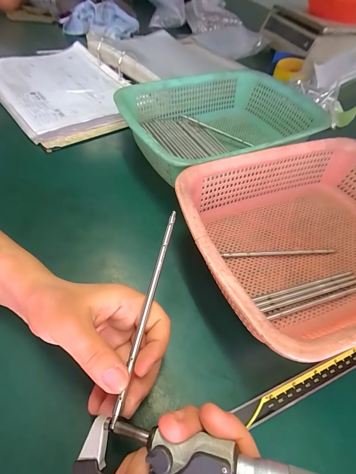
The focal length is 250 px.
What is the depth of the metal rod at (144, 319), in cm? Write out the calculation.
Endpoints: (175, 211), (112, 429)
True span ≈ 17.2 cm
Span in pixels = √((175 - 112)² + (429 - 211)²) = 227 px
Depth = focal length · true span / span in pixels = 250 · 17.2 / 227 = 18.9 cm
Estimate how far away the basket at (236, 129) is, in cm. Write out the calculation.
Endpoints: (147, 160), (314, 100)
True span ≈ 29.1 cm
Span in pixels = √((314 - 147)² + (160 - 100)²) = 177 px
Depth = focal length · true span / span in pixels = 250 · 29.1 / 177 = 41.1 cm
